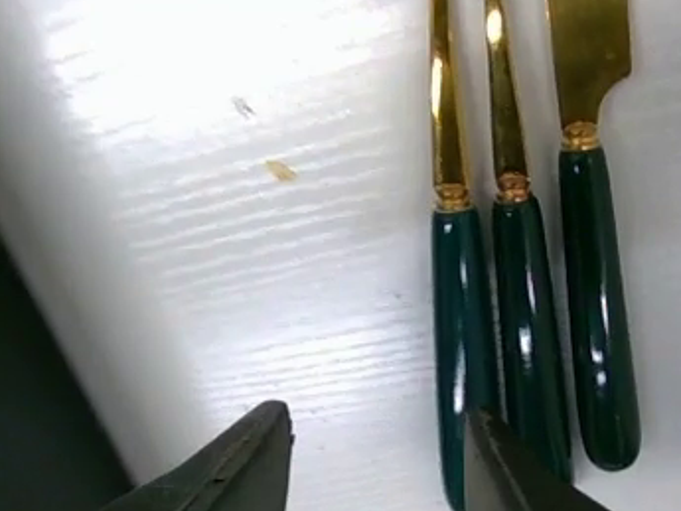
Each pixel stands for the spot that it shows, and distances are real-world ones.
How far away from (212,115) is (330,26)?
34 mm

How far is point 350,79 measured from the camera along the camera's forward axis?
6.76 inches

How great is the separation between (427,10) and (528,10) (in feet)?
0.068

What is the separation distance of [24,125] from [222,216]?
0.166ft

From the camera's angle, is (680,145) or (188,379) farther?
(188,379)

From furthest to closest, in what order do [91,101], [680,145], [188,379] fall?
[188,379] → [91,101] → [680,145]

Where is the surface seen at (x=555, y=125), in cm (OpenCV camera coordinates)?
(4.6, -2.8, 16.5)

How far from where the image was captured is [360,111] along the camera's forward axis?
0.569 ft

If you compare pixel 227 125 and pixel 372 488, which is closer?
pixel 227 125

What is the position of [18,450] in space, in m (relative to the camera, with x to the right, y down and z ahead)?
(-0.076, 0.046, 0.186)

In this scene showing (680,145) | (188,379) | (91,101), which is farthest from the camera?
(188,379)

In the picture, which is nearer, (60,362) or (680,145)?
(680,145)

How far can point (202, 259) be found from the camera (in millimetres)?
194

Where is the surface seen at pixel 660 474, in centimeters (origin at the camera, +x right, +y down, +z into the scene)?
(8.3, 5.7, 19.0)

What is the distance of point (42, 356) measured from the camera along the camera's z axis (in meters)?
0.200

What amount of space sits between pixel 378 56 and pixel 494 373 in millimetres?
77

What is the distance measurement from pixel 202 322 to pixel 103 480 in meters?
0.052

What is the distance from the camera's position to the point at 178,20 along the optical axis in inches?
6.88

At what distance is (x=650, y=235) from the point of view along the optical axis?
0.170 m

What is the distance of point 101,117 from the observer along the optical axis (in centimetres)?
18.6

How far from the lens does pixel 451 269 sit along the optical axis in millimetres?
172

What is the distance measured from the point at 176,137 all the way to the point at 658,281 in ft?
0.379

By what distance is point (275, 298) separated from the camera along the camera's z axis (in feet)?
0.635
